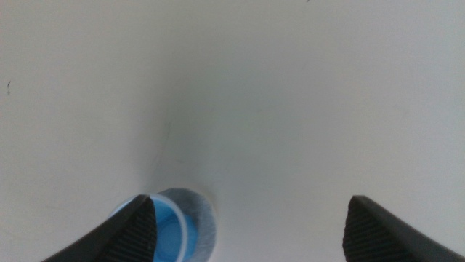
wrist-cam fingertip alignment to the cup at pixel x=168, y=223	71 mm to the left; 129 mm down
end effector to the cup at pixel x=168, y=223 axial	174 mm
